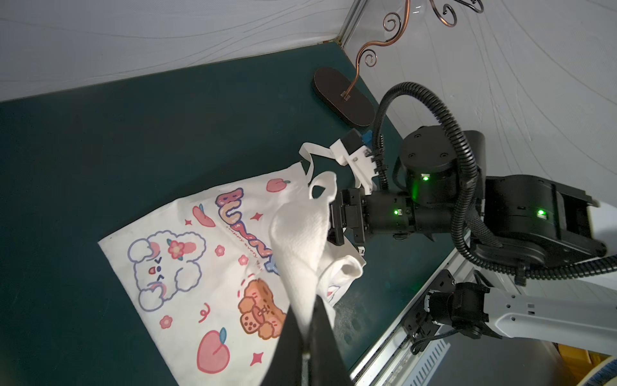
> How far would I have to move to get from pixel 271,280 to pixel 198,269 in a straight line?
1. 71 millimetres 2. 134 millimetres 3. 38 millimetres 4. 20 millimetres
2.
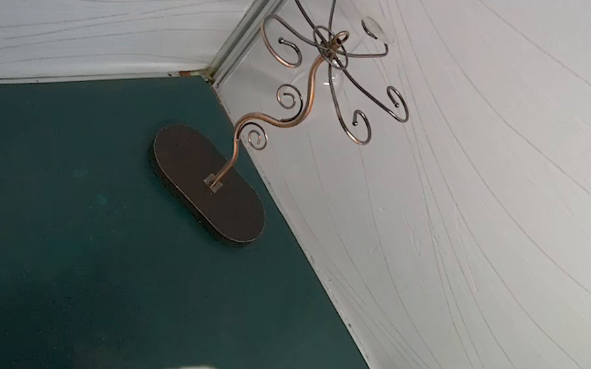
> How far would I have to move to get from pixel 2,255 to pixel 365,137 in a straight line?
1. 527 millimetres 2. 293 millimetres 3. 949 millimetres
1.
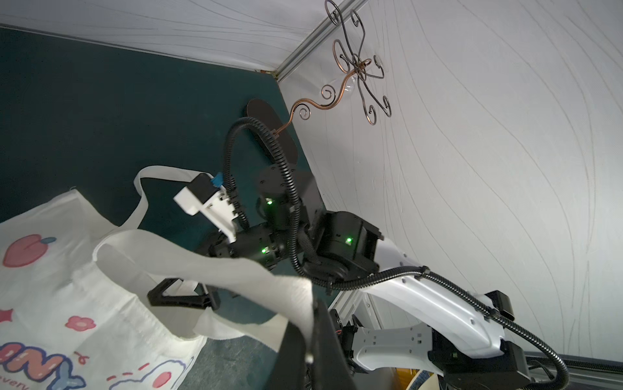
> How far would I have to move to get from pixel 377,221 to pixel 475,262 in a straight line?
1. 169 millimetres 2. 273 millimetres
2.
